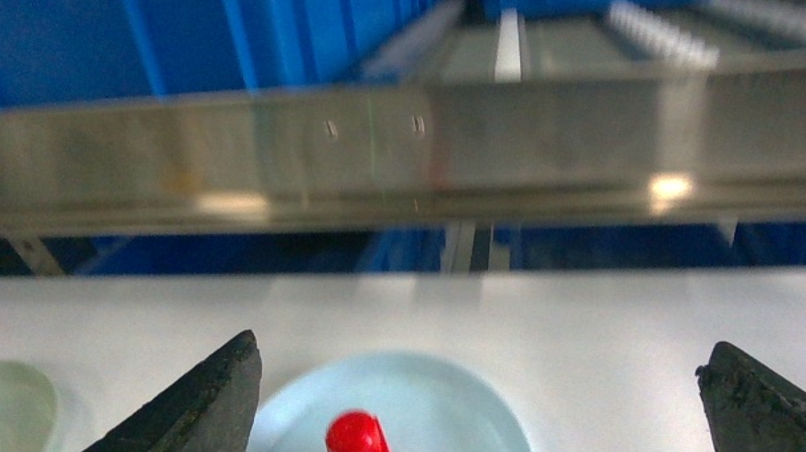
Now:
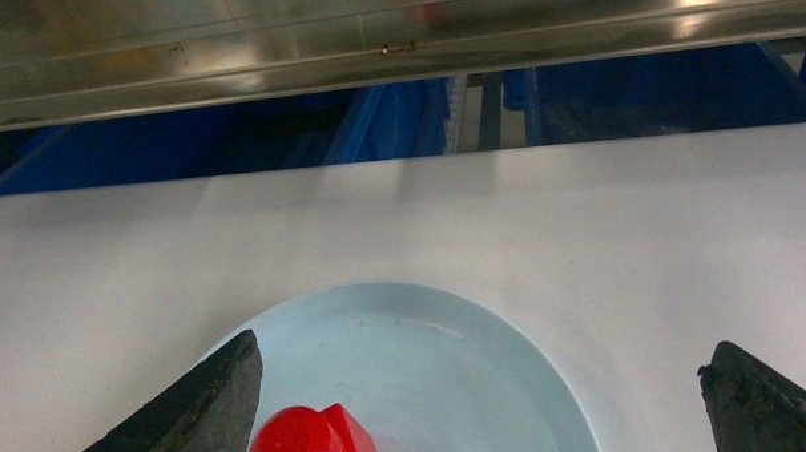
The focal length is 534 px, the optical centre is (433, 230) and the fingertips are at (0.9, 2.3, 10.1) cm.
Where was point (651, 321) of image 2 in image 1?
[581, 392]
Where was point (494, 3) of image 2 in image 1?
[492, 185]
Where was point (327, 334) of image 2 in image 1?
[361, 385]
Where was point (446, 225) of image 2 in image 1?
[445, 320]
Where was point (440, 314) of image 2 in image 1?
[439, 375]
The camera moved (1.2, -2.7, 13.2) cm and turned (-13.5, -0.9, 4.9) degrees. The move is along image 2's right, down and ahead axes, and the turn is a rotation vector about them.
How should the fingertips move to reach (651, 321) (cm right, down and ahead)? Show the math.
Match in image 1: (581, 392)
Lens distortion: small
Corrected for the turn = (581, 392) rotated by (13.5, 0.9, -4.9) degrees = (592, 249)
Disparity in y = 249 - 321 = -72 px
Pixels from centre = 249 - 230 = 19 px
Depth = (focal length * move down - pixels from centre * move ahead) / disparity = (534 * (-2.7) - 19 * 13.2) / (-72) = (-1441.8 - 250.8) / (-72) = -1692.6 / (-72) = 23.5 cm
Right of the camera = (x - centre x) * depth / focal length = (651 - 433) * 23.5 / 534 = 9.6 cm
Down from the camera = (y - centre y) * depth / focal length = (321 - 230) * 23.5 / 534 = 4.0 cm
From the fingertips = (right, down, depth) - fingertips = (9.6, 4.0, 23.5) - (0.9, 2.3, 10.1) = (8.7, 1.7, 13.4) cm
Would the fingertips close on that exact spot? no
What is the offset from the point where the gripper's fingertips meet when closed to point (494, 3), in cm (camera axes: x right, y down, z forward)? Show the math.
Match in image 1: (492, 185)
Lens distortion: small
Corrected for the turn = (492, 185) rotated by (13.5, 0.9, -4.9) degrees = (494, 48)
Disparity in y = 48 - 3 = 45 px
Pixels from centre = 48 - 230 = -182 px
Depth = (focal length * move down - pixels from centre * move ahead) / disparity = (534 * (-2.7) - (-182) * 13.2) / 45 = (-1441.8 - (-2402.4)) / 45 = 960.6 / 45 = 21.3 cm
Right of the camera = (x - centre x) * depth / focal length = (494 - 433) * 21.3 / 534 = 2.4 cm
Down from the camera = (y - centre y) * depth / focal length = (3 - 230) * 21.3 / 534 = -9.1 cm
From the fingertips = (right, down, depth) - fingertips = (2.4, -9.1, 21.3) - (0.9, 2.3, 10.1) = (1.5, -11.4, 11.2) cm
Would the fingertips close on that exact spot? no
